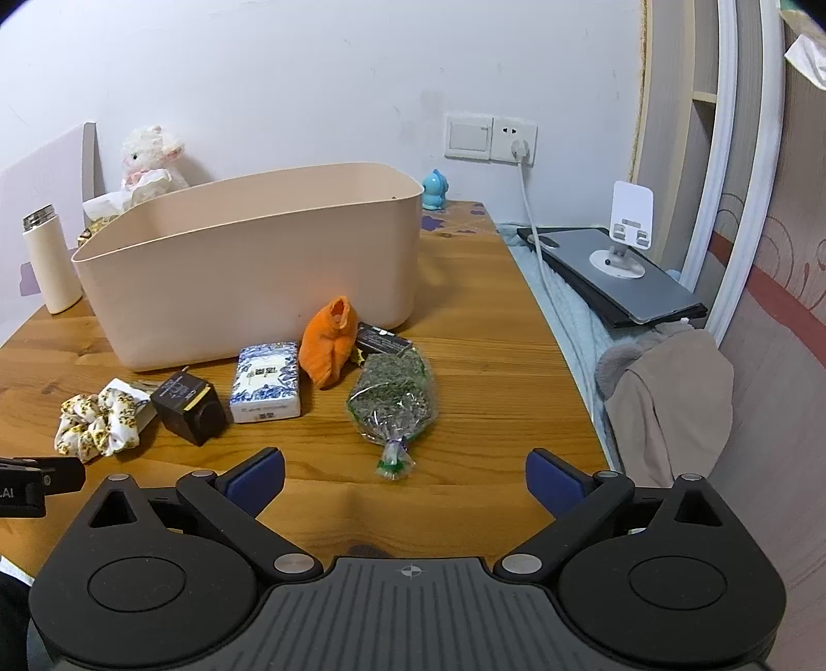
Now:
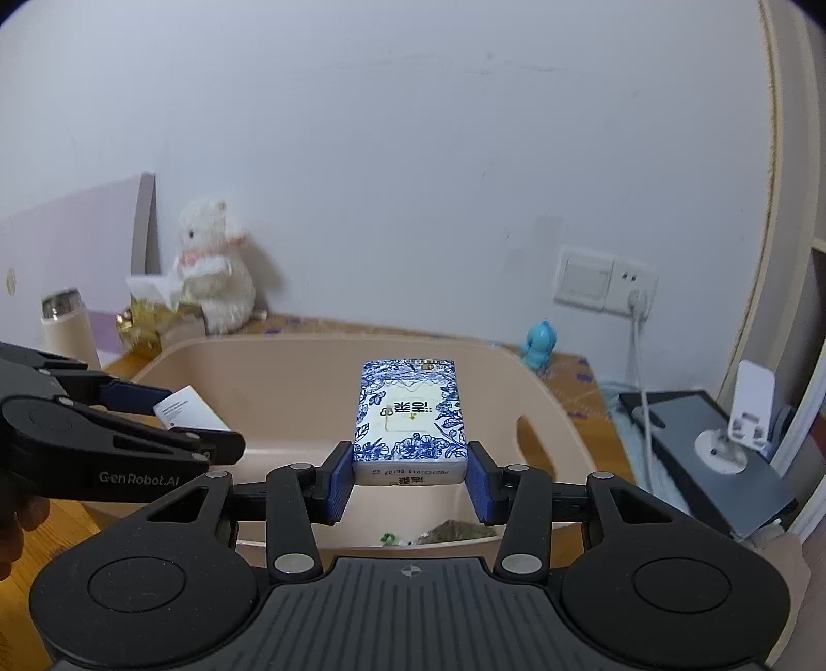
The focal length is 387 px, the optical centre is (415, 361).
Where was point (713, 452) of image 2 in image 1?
[607, 262]
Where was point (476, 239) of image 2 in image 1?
[370, 116]
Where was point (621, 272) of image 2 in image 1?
[501, 127]
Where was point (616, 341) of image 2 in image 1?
[507, 186]
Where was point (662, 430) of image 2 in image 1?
[555, 248]
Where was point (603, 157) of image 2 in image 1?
[473, 38]
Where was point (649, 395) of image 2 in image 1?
[545, 229]
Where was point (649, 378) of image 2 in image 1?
[546, 218]
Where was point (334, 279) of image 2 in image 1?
[257, 170]
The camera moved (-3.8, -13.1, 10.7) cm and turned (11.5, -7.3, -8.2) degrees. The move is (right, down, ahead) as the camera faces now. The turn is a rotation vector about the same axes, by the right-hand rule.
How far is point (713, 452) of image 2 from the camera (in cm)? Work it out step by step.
Match in image 1: (607, 262)
Lens distortion: too large to triangulate
Depth by eye ≈ 42.1 cm
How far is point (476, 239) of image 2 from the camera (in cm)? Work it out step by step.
Match in image 1: (370, 116)
Lens distortion: too large to triangulate
Depth by eye ≈ 56.6 cm
